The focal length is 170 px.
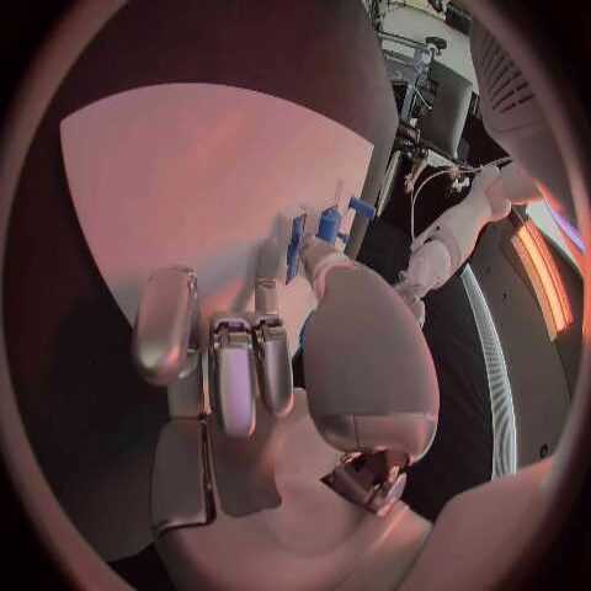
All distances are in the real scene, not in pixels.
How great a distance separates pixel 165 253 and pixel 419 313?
0.429m

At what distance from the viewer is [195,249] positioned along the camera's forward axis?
0.077 m

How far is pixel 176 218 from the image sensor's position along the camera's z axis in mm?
62

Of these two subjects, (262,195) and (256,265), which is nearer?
(262,195)

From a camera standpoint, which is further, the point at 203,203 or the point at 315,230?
the point at 315,230

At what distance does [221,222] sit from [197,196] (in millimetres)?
20

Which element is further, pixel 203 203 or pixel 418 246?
pixel 418 246

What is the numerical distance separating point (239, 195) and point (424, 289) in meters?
0.396

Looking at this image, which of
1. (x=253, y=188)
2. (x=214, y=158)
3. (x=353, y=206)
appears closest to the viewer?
(x=214, y=158)

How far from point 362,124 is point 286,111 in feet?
0.580

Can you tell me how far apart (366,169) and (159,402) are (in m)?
0.394

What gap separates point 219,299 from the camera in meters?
0.108

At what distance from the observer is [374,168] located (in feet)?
1.136

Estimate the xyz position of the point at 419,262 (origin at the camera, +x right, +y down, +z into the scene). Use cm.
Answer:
(29.1, -5.8, 30.9)

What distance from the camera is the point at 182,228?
0.218 feet

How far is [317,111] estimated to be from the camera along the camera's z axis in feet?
0.335

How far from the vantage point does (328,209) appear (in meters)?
0.147

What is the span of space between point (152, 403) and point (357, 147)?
324mm

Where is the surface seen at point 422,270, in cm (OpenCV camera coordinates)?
(29.4, -4.4, 30.1)

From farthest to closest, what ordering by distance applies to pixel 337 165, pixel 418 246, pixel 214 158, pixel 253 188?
pixel 418 246 → pixel 337 165 → pixel 253 188 → pixel 214 158

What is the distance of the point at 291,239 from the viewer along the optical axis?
130 millimetres

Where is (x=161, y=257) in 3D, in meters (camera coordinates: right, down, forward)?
(-0.060, -0.014, 0.063)

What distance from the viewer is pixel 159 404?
9.0 centimetres
